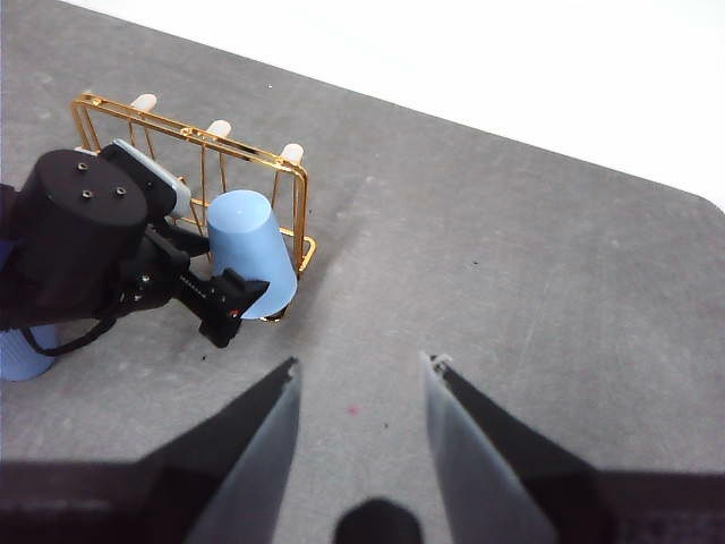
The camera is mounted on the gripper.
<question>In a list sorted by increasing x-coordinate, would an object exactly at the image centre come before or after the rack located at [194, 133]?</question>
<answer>after</answer>
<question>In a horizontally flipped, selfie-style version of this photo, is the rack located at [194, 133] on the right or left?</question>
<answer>right</answer>
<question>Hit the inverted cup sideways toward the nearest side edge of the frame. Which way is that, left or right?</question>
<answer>left</answer>
